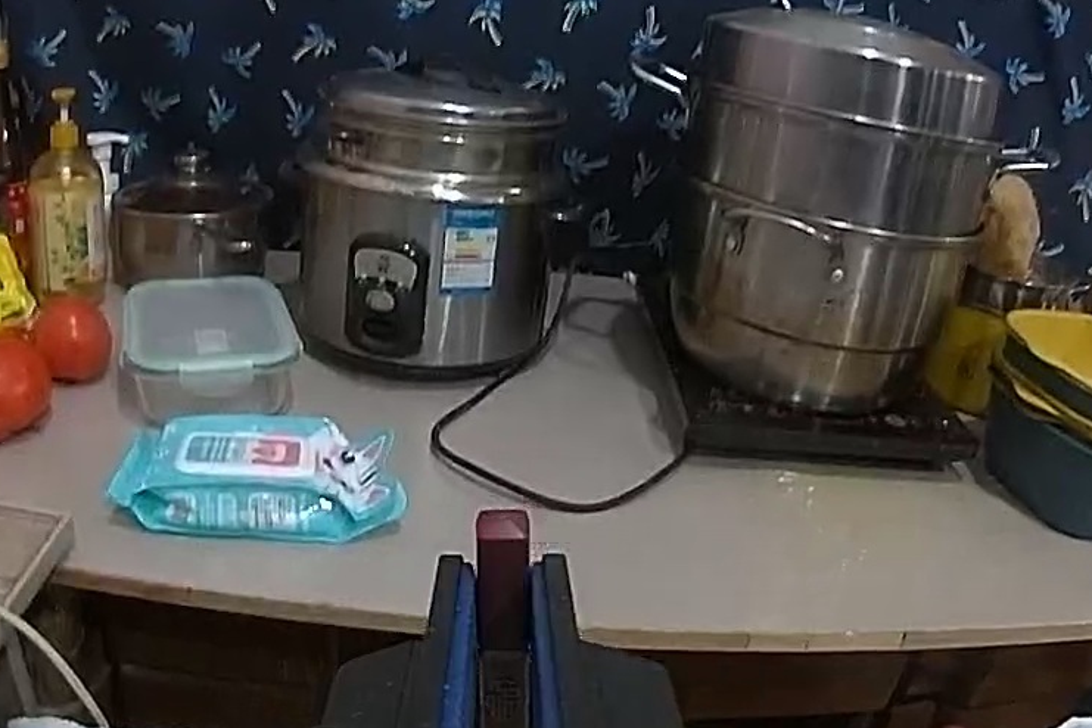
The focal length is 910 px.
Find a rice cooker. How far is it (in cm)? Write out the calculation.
Pixel: (429, 174)
Endpoints: (304, 220), (560, 226)
Span in the image = sqrt((560 - 304)**2 + (226 - 220)**2) = 256 px
True span ~ 23.3 cm
Depth = focal length * true span / span in the image = 910 * 23.3 / 256 = 82.8 cm
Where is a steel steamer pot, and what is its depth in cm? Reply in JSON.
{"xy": [848, 155], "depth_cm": 66.4}
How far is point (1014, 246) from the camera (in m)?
0.806
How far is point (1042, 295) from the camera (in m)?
0.846
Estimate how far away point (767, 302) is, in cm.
72.6
